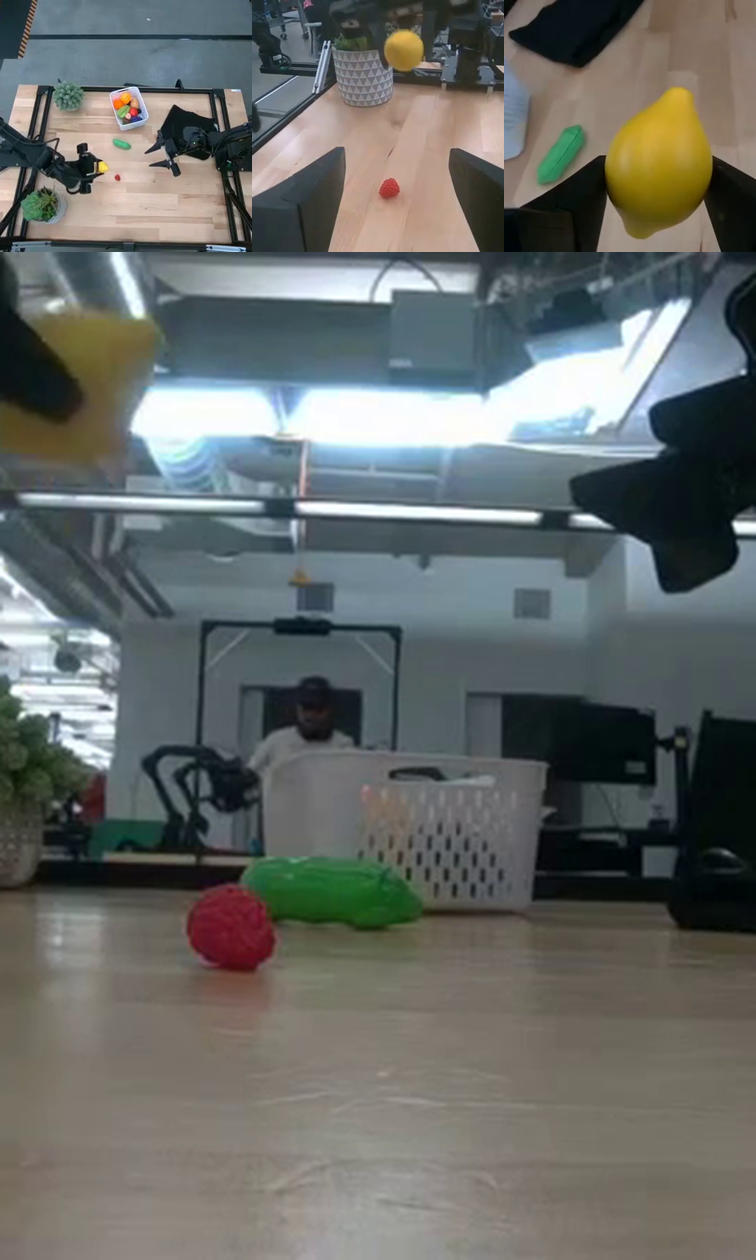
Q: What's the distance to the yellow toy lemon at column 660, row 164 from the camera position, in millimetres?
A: About 76 millimeters
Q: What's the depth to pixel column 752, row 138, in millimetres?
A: About 274 millimeters
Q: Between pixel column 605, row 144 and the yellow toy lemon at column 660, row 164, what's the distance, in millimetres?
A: About 241 millimeters
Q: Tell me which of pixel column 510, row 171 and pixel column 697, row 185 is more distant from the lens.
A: Pixel column 510, row 171
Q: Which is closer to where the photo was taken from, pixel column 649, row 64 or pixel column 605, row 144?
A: Pixel column 605, row 144
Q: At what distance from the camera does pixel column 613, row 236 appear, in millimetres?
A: About 247 millimeters
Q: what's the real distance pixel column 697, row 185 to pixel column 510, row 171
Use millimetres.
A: About 312 millimeters
